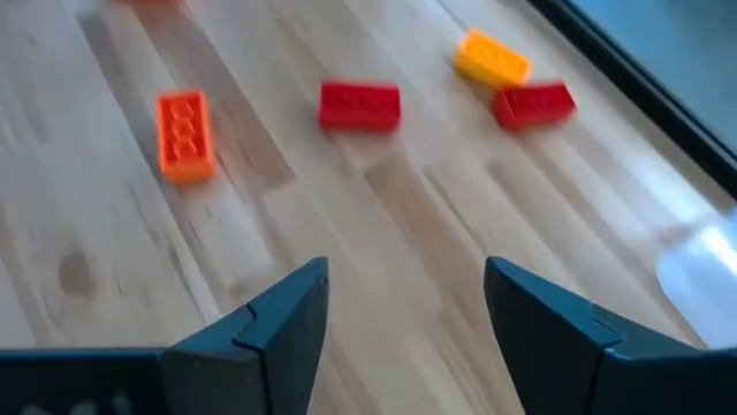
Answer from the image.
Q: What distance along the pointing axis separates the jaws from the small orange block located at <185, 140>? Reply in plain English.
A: The small orange block located at <185, 140>: 165 millimetres.
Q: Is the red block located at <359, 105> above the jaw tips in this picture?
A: Yes.
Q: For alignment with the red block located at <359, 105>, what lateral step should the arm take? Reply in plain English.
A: Approximately 23 millimetres left.
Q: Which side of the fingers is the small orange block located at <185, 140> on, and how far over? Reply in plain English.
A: It comes to 144 millimetres left.
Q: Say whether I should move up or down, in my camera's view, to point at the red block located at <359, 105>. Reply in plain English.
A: It's up.
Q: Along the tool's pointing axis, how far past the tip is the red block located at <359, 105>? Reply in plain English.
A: I'd say 206 millimetres.
